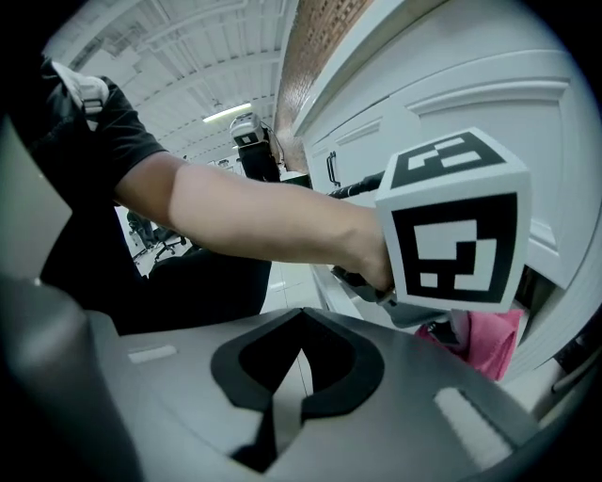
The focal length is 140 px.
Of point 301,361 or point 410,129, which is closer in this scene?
point 410,129

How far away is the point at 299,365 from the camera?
389mm

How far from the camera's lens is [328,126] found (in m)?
0.401

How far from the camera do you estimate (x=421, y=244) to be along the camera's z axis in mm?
66

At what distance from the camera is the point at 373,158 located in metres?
0.280

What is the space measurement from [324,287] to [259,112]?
574.6 centimetres

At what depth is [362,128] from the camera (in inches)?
10.49

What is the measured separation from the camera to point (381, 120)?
8.20 inches

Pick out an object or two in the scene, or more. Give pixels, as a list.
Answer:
- long ceiling light (222, 114)

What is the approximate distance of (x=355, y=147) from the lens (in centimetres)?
32.8

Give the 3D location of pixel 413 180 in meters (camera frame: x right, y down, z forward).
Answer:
(0.060, -0.032, 0.063)

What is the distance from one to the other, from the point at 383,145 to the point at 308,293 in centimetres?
67.3

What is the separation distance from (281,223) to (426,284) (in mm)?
110

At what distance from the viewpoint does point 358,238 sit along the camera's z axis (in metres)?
0.108

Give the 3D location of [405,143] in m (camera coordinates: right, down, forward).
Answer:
(0.176, -0.164, 0.185)

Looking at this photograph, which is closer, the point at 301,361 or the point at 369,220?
the point at 369,220

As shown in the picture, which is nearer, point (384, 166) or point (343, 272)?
point (343, 272)

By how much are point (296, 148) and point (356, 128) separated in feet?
9.214
